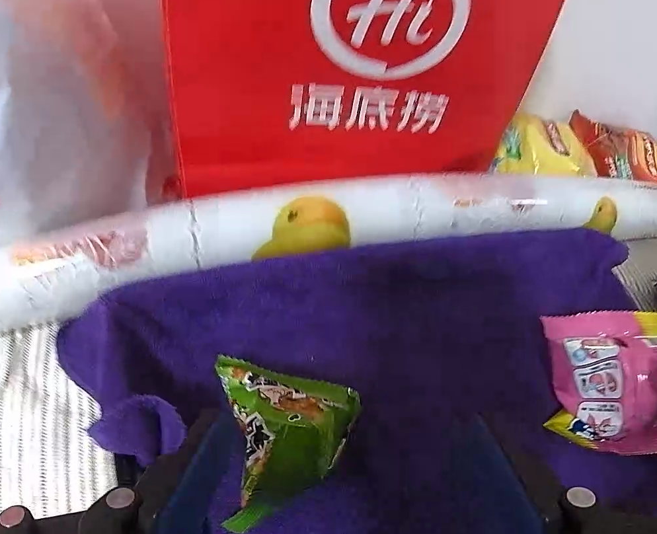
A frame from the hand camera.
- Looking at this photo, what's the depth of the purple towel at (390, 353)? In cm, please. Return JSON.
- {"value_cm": 21.8}
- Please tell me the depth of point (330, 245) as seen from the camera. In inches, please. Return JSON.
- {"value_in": 8.5}
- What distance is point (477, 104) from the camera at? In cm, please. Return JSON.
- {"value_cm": 23.5}
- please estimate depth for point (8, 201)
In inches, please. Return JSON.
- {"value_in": 6.3}
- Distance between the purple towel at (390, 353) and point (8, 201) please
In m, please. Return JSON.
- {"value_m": 0.225}
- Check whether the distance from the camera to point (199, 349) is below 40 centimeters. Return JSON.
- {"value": true}
